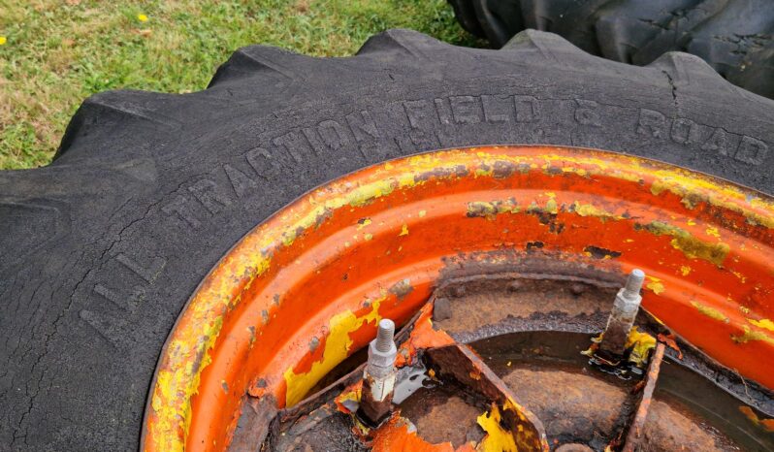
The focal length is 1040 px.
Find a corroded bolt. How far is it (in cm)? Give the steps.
Pixel: (379, 375)
Edge pixels: (371, 424), (387, 319)
Apparent size = √((387 - 371)² + (424 - 319)²) = 106 px
True size ≈ 8.5 cm
Distance from the camera = focal length · true size / apparent size = 1040 · 8.5 / 106 = 83.4 cm
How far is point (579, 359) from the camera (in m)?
0.973
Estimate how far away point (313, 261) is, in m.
0.883
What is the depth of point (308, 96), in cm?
97.8
